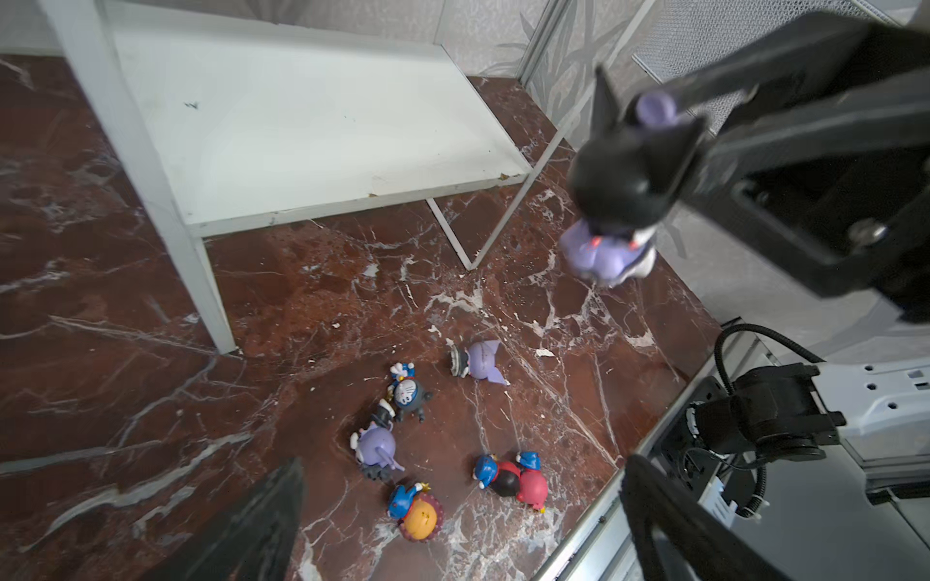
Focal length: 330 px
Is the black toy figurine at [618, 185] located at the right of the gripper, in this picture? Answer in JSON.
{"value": true}
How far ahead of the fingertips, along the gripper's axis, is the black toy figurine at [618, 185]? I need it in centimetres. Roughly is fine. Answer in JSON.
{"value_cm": 4}
